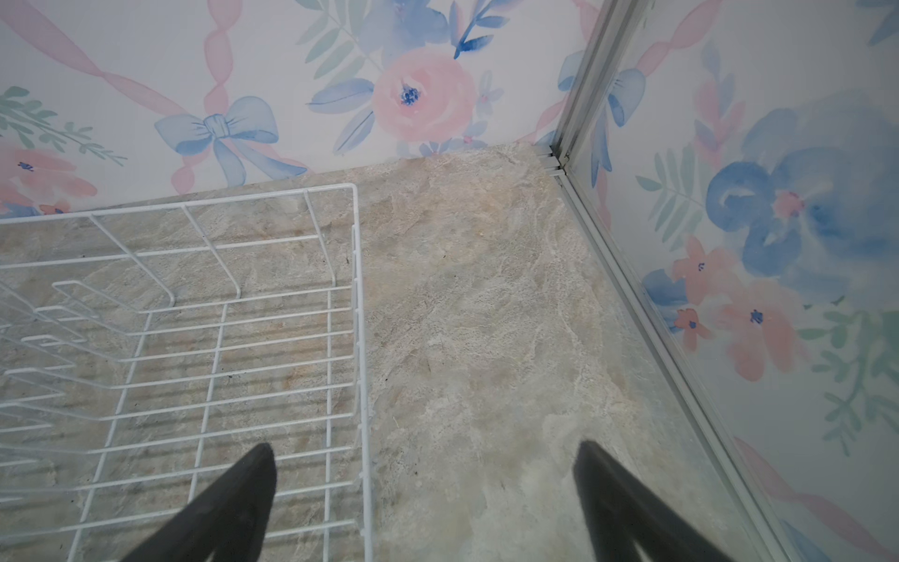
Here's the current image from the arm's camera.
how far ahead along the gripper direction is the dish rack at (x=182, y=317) 24.6 cm
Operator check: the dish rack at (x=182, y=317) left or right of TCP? Left
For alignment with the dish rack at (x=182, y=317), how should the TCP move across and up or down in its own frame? 27.3 cm to the left, 10.9 cm down
